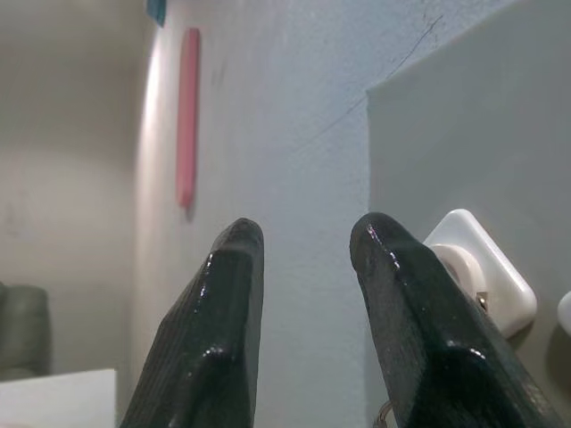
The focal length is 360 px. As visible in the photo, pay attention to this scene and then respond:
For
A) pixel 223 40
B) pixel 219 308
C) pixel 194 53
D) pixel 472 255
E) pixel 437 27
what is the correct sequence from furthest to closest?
pixel 194 53
pixel 223 40
pixel 437 27
pixel 472 255
pixel 219 308

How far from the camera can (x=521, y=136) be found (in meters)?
0.111

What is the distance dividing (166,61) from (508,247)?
0.824 meters

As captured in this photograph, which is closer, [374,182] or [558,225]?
[558,225]

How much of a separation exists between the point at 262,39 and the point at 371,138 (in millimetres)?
180

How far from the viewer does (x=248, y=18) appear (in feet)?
1.124

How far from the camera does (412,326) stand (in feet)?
0.202

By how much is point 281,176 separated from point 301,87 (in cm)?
6.6

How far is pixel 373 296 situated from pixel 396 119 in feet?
0.336

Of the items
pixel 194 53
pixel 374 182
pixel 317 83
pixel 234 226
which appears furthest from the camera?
pixel 194 53

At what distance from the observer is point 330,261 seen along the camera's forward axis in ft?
0.681

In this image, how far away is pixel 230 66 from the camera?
39.0cm

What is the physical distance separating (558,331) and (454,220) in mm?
43

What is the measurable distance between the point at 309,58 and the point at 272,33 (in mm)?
72

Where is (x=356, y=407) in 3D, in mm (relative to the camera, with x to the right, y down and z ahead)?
(35, 95, 175)

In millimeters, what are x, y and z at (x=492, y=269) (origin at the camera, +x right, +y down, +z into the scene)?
(64, 18, 110)

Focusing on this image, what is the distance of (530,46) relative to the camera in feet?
0.357

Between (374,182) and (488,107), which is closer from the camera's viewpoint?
(488,107)

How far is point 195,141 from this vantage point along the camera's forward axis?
527 mm

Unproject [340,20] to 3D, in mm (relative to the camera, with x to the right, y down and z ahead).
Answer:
(31, -108, 203)

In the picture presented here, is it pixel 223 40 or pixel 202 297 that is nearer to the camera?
pixel 202 297

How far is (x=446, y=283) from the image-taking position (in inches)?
2.62

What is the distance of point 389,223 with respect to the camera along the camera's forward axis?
0.093 meters
